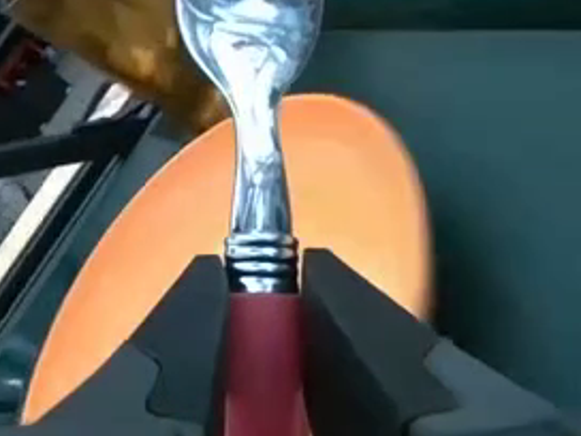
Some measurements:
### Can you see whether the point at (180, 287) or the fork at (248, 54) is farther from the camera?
My answer is the fork at (248, 54).

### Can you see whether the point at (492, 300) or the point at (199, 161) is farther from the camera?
My answer is the point at (199, 161).

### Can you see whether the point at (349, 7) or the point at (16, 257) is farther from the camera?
My answer is the point at (16, 257).

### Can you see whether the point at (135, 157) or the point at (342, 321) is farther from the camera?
My answer is the point at (135, 157).

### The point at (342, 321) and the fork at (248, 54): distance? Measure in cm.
It comes to 5.5 cm.

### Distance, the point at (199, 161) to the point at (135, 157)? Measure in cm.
~11.9 cm

